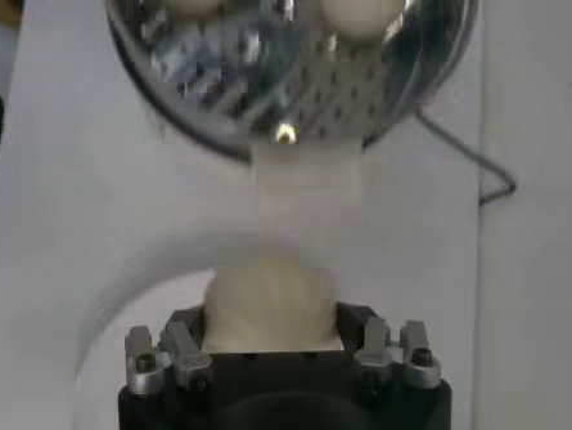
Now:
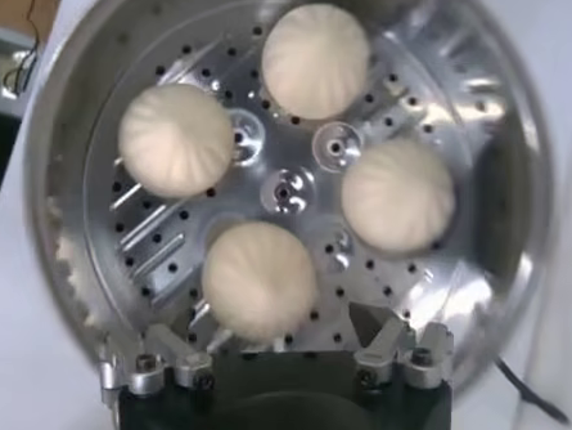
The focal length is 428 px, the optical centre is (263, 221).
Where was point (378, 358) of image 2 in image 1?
on the gripper
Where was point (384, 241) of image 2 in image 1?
[362, 24]
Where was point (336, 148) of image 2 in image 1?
out of view
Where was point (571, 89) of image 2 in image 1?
out of view
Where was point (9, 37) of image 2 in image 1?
out of view
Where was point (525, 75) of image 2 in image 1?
out of view
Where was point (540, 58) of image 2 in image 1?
out of view
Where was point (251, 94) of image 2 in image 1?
out of view
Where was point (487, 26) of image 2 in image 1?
out of view
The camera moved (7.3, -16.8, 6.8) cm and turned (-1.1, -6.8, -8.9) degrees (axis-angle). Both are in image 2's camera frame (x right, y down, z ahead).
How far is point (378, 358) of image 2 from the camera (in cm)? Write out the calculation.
Same point in image 1: it moves with the camera, so can't triangulate
Estimated depth ≈ 16.1 cm
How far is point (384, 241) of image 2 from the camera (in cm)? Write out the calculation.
Same point in image 1: (362, 24)
Lens distortion: small
Without the rotation = (362, 24) rotated by (1.1, 6.8, 8.9) degrees = (450, 28)
Parallax in y = 28 - 241 = -213 px
Pixels from centre = 28 - 221 = -193 px
Depth = (focal length · move down - pixels from centre · move ahead) / parallax = (428 · (-16.8) - (-193) · 6.8) / (-213) = (-7190.4 - (-1312.4)) / (-213) = -5878 / (-213) = 27.6 cm
